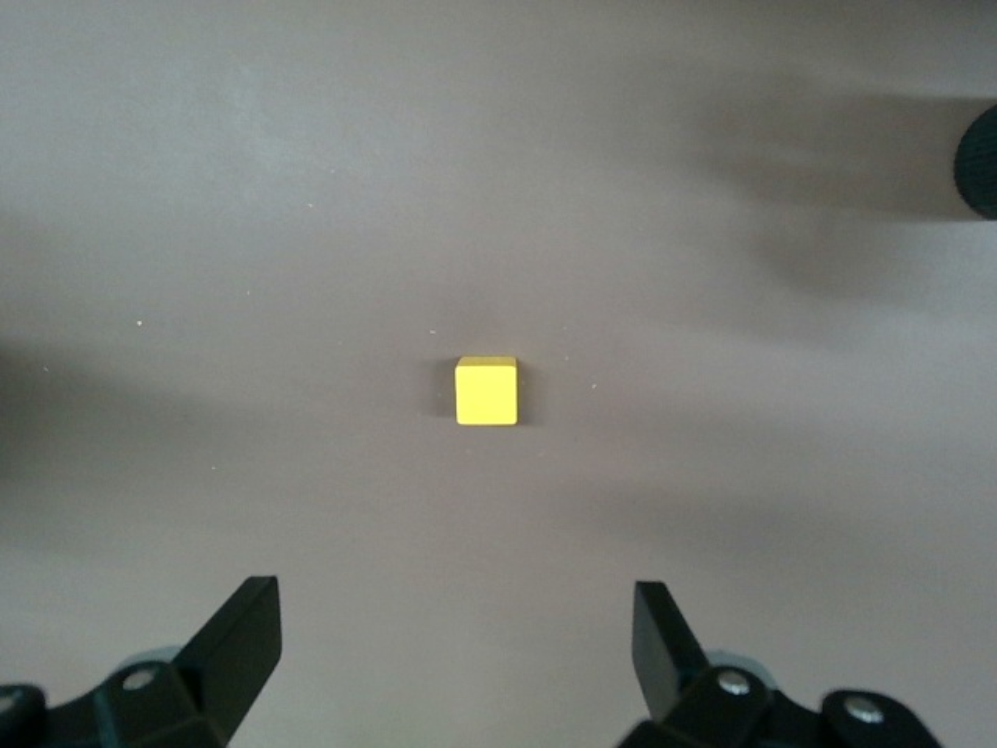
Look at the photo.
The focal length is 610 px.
Is the yellow block at 483,377 small enough across to fit a 10 centimetres opening?
Yep

Please report the distance between the lens and the yellow block at 483,377.
48.7 centimetres

